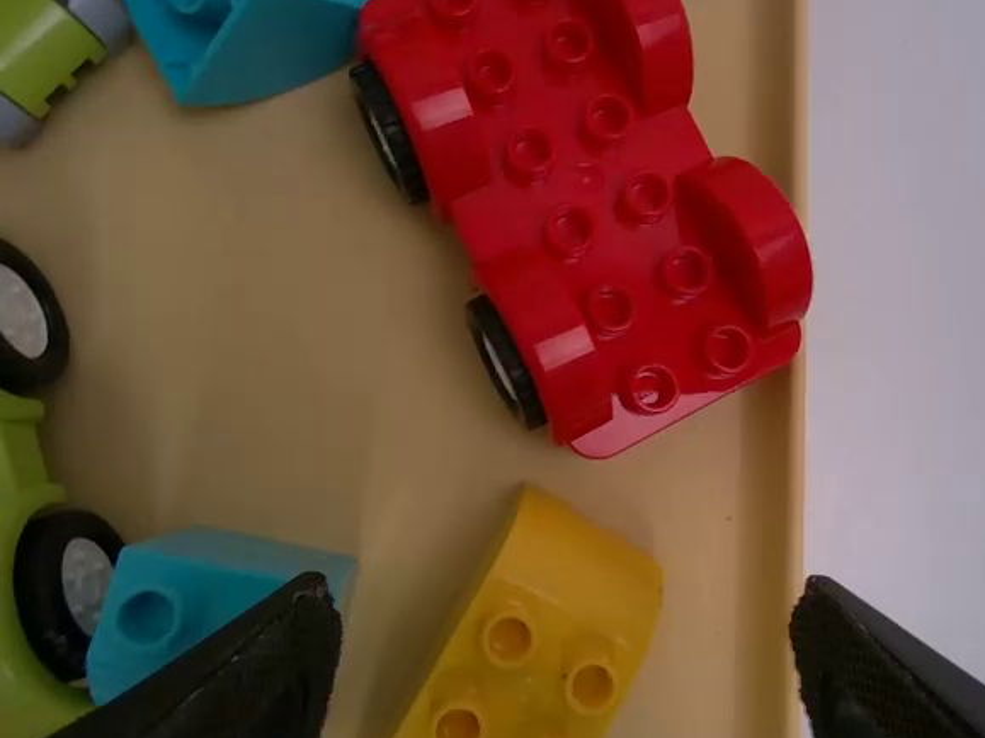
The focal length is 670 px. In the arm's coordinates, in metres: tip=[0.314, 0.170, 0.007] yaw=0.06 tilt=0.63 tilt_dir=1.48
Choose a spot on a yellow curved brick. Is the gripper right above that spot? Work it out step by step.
Yellow curved brick: at (536, 640)
Spot straight below the gripper: (548, 589)
Error right in the picture ≈ -0.002 m
Error up in the picture ≈ -0.008 m
Picture right, in the arm's axes = (cos(yaw), sin(yaw)) = (cos(0.06), sin(0.06)) = (0.998, 0.060)
Picture up, in the arm's axes = (-sin(yaw), cos(yaw)) = (-0.060, 0.998)
Move = error right × picture right + error up × picture up = -0.002 × (0.998, 0.060) + (-0.008) × (-0.060, 0.998) = (-0.002, -0.008) m
Target = tip + move = (0.314, 0.170) + (-0.002, -0.008) = (0.312, 0.162) m
Distance to move = √((-0.002)² + (-0.008)²) = 0.008 m
Lined up (within 0.02 m)? 0.008 < 0.02, so yes
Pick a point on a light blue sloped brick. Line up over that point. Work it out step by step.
Light blue sloped brick: at (213, 604)
Spot straight below the gripper: (548, 589)
Error right in the picture ≈ -0.051 m
Error up in the picture ≈ 0.001 m
Picture right, in the arm's axes = (cos(yaw), sin(yaw)) = (cos(0.06), sin(0.06)) = (0.998, 0.060)
Picture up, in the arm's axes = (-sin(yaw), cos(yaw)) = (-0.060, 0.998)
Move = error right × picture right + error up × picture up = -0.051 × (0.998, 0.060) + 0.001 × (-0.060, 0.998) = (-0.051, -0.002) m
Target = tip + move = (0.314, 0.170) + (-0.051, -0.002) = (0.263, 0.168) m
Distance to move = √((-0.051)² + (-0.002)²) = 0.051 m
Lined up before the move (within 0.02 m)? 0.051 ≥ 0.02, so no
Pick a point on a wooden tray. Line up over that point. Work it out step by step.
Wooden tray: at (783, 470)
Spot straight below the gripper: (548, 589)
Error right in the picture ≈ 0.051 m
Error up in the picture ≈ 0.021 m
Picture right, in the arm's axes = (cos(yaw), sin(yaw)) = (cos(0.06), sin(0.06)) = (0.998, 0.060)
Picture up, in the arm's axes = (-sin(yaw), cos(yaw)) = (-0.060, 0.998)
Move = error right × picture right + error up × picture up = 0.051 × (0.998, 0.060) + 0.021 × (-0.060, 0.998) = (0.050, 0.024) m
Target = tip + move = (0.314, 0.170) + (0.050, 0.024) = (0.364, 0.194) m
Distance to move = √(0.050² + 0.024²) = 0.055 m
Lined up before the move (within 0.02 m)? 0.055 ≥ 0.02, so no
